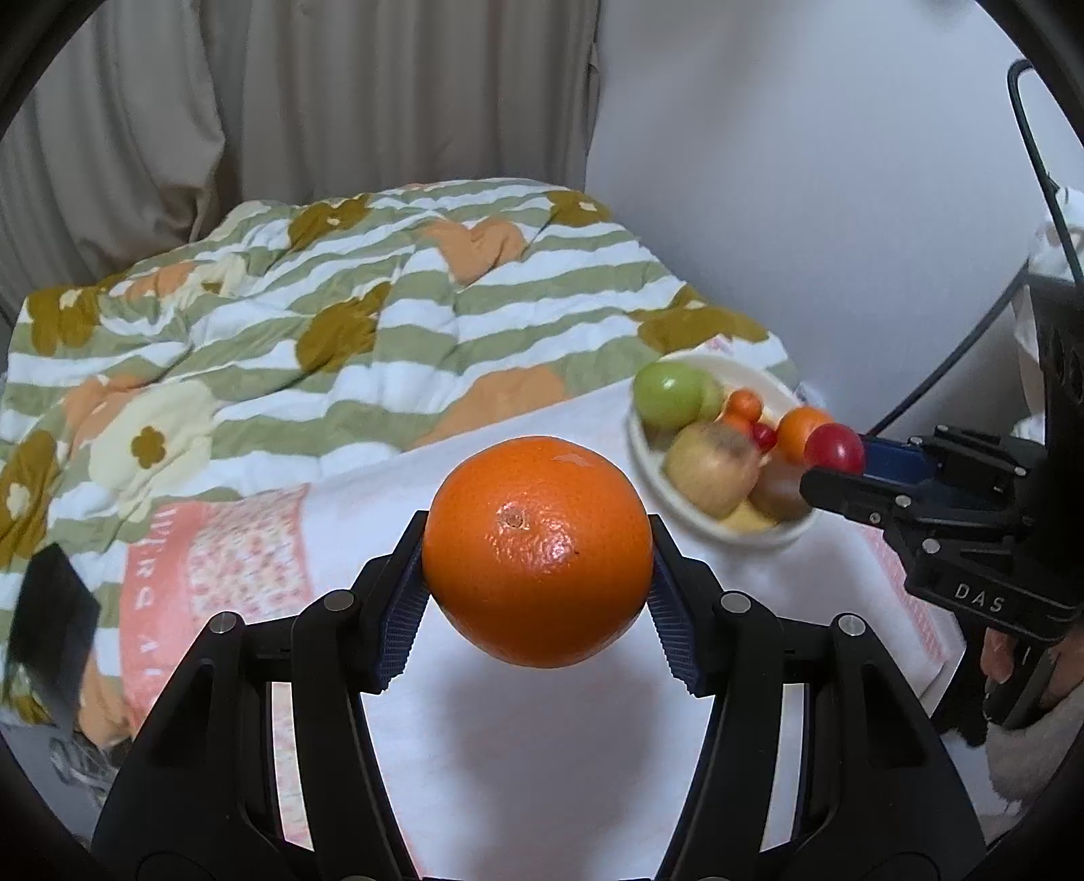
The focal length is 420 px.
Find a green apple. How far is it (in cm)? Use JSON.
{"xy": [667, 395], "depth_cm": 29.4}
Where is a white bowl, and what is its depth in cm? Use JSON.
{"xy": [650, 467], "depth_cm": 29.6}
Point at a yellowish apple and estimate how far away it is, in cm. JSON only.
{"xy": [711, 467], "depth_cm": 26.5}
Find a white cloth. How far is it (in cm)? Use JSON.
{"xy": [542, 744], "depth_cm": 19.8}
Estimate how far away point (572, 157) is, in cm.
118.5
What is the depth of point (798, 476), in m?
0.288
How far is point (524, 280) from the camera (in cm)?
79.9
